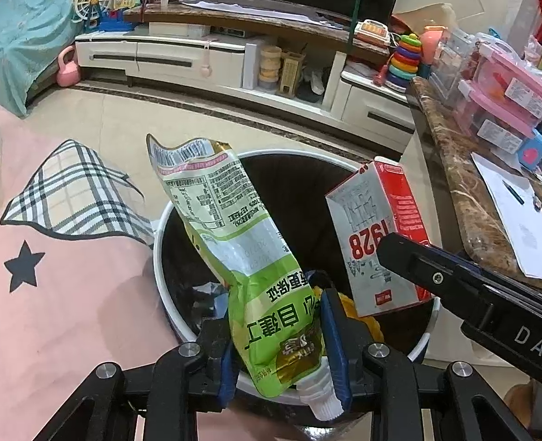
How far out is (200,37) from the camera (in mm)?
1070

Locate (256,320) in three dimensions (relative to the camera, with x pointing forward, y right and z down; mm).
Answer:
(98, -5, 36)

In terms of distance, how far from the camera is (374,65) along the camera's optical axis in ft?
3.155

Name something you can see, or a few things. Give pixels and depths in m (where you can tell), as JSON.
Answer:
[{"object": "TV cabinet", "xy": [204, 56], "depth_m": 1.082}, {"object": "marble counter", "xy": [482, 208], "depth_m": 0.333}, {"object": "round trash bin", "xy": [159, 245], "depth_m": 0.163}, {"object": "pink bedspread", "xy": [20, 290]}, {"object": "green spouted pouch", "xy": [246, 264], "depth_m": 0.103}]

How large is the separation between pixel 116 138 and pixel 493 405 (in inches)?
51.33

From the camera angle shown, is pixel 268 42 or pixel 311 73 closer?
pixel 268 42

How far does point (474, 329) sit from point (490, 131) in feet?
1.864

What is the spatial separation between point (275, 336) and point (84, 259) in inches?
6.58

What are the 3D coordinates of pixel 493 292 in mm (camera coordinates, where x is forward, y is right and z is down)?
(76, 79, 25)

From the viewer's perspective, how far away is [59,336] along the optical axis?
0.143 metres

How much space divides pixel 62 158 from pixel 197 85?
1.103 metres

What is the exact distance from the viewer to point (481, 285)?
0.085m

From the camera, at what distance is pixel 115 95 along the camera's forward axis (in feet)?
4.157

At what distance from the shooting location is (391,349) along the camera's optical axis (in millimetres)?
74

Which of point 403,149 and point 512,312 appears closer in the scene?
point 512,312

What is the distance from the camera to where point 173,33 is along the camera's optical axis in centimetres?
107.7

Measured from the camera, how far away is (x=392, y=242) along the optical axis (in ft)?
0.434
